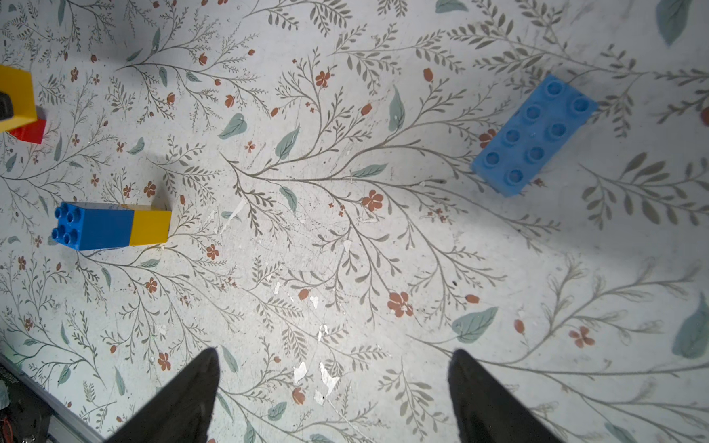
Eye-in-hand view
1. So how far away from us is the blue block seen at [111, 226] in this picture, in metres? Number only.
0.216
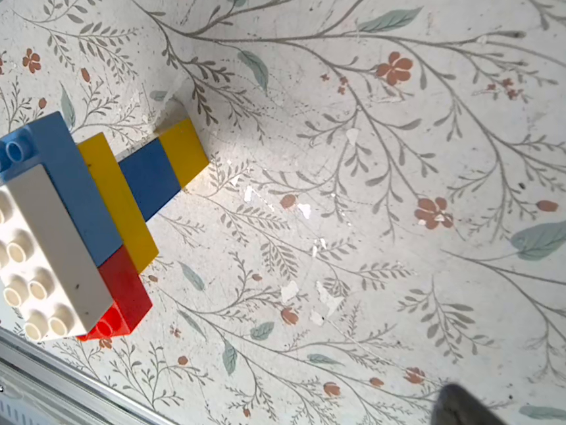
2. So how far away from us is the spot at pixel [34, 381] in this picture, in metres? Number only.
0.454
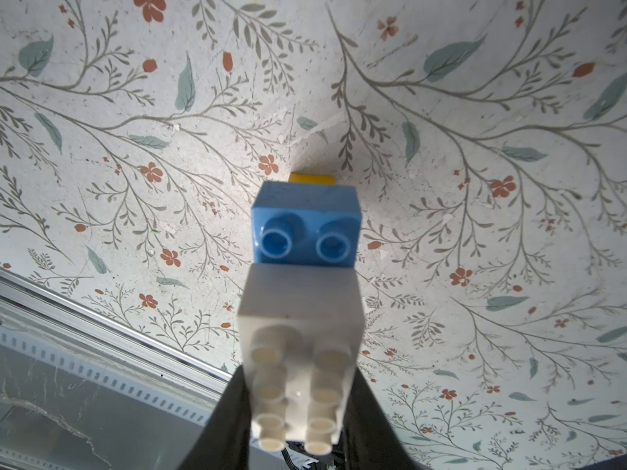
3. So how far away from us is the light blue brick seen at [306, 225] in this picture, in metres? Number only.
0.078
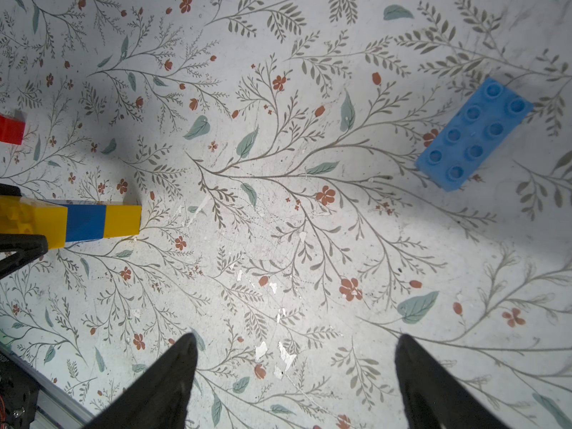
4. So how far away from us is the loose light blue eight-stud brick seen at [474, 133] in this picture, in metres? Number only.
0.150
